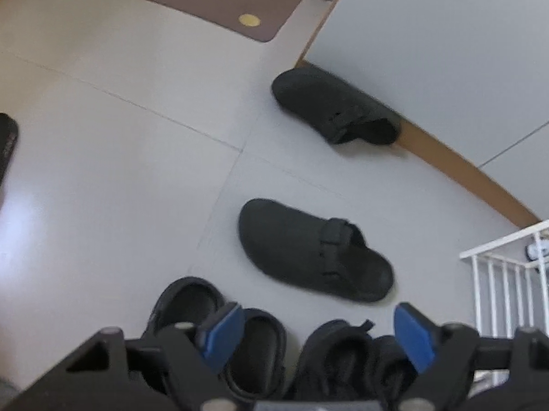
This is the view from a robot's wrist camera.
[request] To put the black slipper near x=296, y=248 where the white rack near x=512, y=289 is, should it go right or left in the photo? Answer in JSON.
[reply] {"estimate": "right"}
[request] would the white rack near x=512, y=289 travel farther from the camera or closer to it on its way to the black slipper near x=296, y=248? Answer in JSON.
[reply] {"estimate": "closer"}
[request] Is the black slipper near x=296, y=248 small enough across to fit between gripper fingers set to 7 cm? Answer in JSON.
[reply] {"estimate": false}
